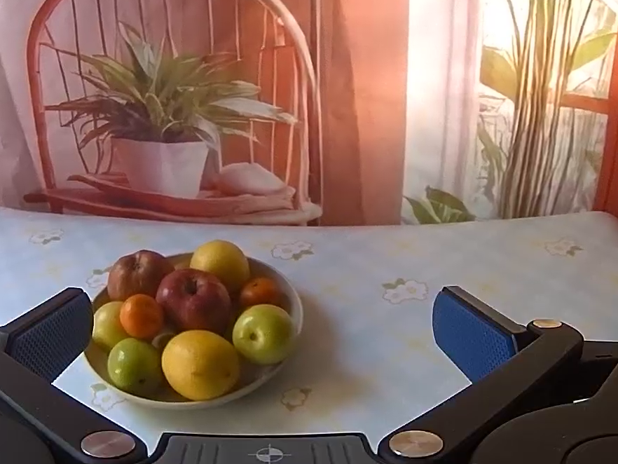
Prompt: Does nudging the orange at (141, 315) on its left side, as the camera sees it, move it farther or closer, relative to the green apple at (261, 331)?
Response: Closer

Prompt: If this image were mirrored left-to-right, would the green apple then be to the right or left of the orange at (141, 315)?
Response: Left

